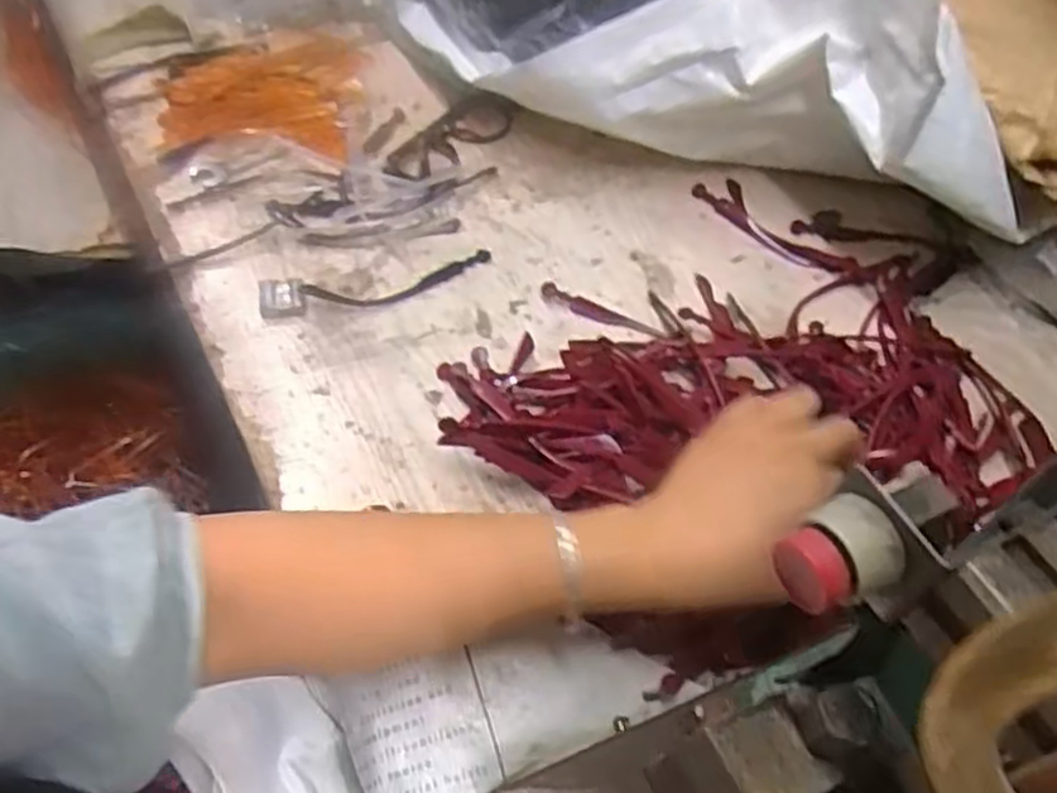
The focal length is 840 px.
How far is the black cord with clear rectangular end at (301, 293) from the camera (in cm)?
58.9
